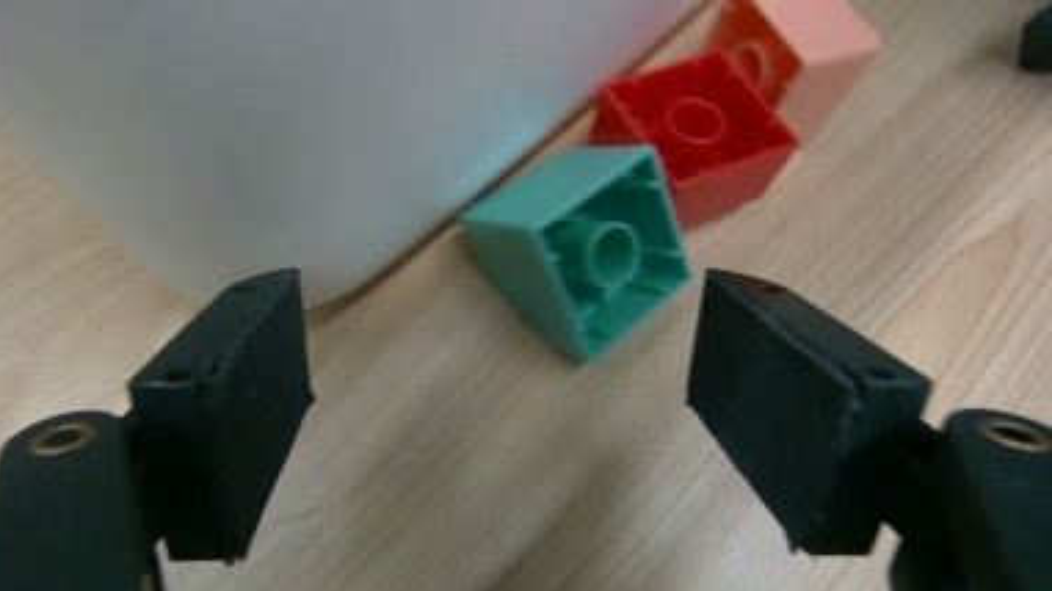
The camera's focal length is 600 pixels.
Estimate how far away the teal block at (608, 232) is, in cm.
12.3
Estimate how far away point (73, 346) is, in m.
0.131
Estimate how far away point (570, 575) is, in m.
0.112
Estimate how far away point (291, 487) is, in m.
0.118
